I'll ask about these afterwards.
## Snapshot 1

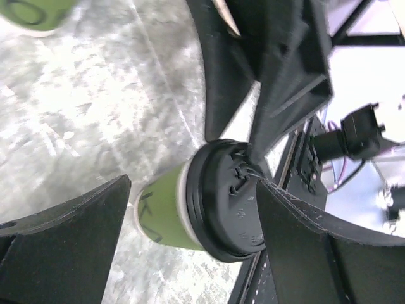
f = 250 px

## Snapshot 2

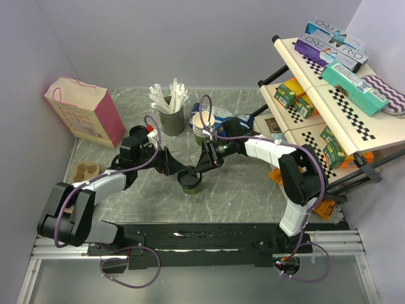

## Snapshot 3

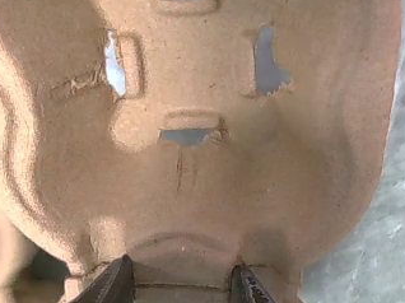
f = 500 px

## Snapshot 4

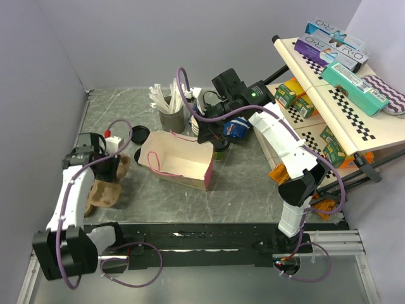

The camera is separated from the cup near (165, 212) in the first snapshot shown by 19 cm.
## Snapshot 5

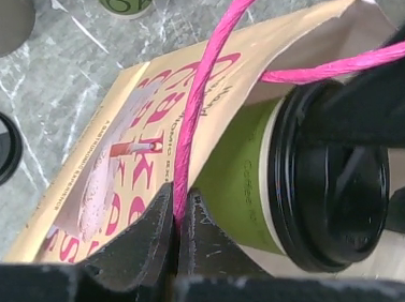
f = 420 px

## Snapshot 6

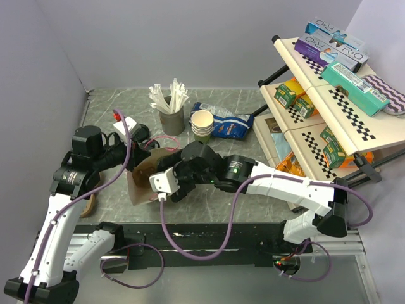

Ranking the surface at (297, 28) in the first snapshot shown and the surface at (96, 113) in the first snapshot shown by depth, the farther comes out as the surface at (96, 113) in the first snapshot shown.
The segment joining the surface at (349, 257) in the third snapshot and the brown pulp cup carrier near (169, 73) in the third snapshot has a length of 15 cm.
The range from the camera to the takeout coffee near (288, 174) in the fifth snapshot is 16 cm.
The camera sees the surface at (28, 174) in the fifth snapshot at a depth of 42 cm.
